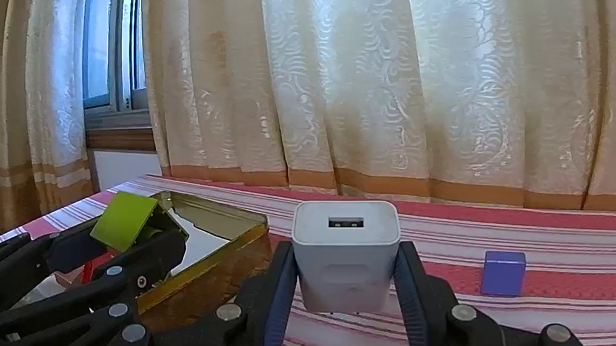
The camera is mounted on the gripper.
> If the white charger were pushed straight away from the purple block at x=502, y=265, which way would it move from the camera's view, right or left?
left
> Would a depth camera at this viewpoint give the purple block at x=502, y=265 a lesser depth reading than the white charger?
no
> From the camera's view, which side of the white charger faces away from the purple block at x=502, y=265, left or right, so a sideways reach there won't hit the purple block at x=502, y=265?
left
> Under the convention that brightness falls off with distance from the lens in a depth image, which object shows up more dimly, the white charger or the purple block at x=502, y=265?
the purple block
